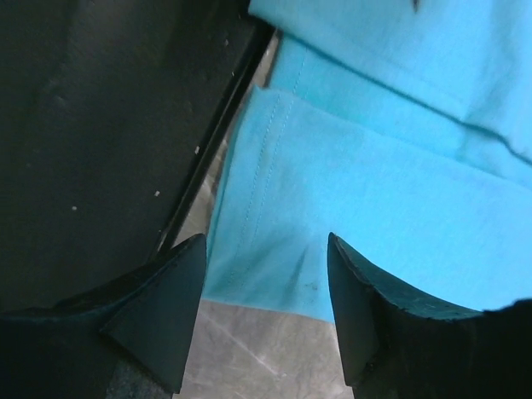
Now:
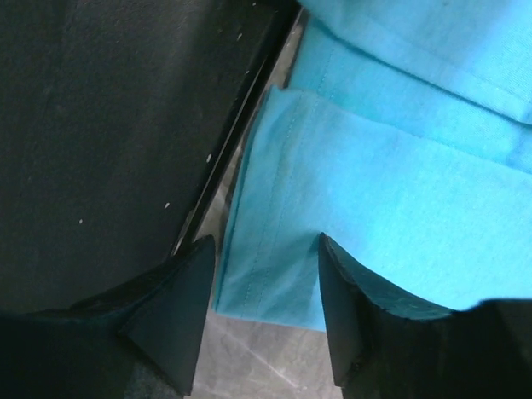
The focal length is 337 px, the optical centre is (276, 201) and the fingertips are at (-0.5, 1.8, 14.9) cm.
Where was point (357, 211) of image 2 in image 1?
[330, 200]
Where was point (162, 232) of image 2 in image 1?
[151, 219]
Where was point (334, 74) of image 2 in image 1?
[307, 77]
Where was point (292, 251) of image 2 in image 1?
[272, 236]
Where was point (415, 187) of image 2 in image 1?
[379, 178]
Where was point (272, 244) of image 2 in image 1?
[254, 229]
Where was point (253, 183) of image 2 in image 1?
[237, 173]
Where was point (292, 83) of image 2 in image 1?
[271, 83]
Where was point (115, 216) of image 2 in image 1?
[108, 203]
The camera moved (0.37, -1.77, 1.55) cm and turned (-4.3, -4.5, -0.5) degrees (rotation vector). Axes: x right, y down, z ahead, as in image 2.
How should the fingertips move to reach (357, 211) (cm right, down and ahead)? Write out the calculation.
In image 1: (330, 200)
Lens distortion: small
Corrected for the turn = (330, 200) rotated by (4.3, 4.5, 0.5) degrees = (358, 175)
Parallax in y = 175 - 211 = -36 px
Pixels from centre = 175 - 201 = -26 px
Depth = (focal length * move down - pixels from centre * move ahead) / parallax = (337 * (-1.77) - (-26) * 1.55) / (-36) = (-596.49 - (-40.3)) / (-36) = -556.19 / (-36) = 15.4 cm
Right of the camera = (x - centre x) * depth / focal length = (357 - 276) * 15.4 / 337 = 3.7 cm
Down from the camera = (y - centre y) * depth / focal length = (211 - 201) * 15.4 / 337 = 0.5 cm
From the fingertips = (right, down, depth) - fingertips = (3.7, 0.5, 15.4) - (-0.5, 1.8, 14.9) = (4.2, -1.3, 0.5) cm
Between the fingers? maybe
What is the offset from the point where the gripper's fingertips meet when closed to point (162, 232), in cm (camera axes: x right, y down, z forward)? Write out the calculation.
In image 1: (151, 219)
Lens distortion: small
Corrected for the turn = (151, 219) rotated by (4.3, 4.5, 0.5) degrees = (180, 193)
Parallax in y = 193 - 232 = -39 px
Pixels from centre = 193 - 201 = -8 px
Depth = (focal length * move down - pixels from centre * move ahead) / parallax = (337 * (-1.77) - (-8) * 1.55) / (-39) = (-596.49 - (-12.4)) / (-39) = -584.09 / (-39) = 15.0 cm
Right of the camera = (x - centre x) * depth / focal length = (162 - 276) * 15.0 / 337 = -5.1 cm
Down from the camera = (y - centre y) * depth / focal length = (232 - 201) * 15.0 / 337 = 1.4 cm
From the fingertips = (right, down, depth) - fingertips = (-5.1, 1.4, 15.0) - (-0.5, 1.8, 14.9) = (-4.6, -0.4, 0.1) cm
Between the fingers? maybe
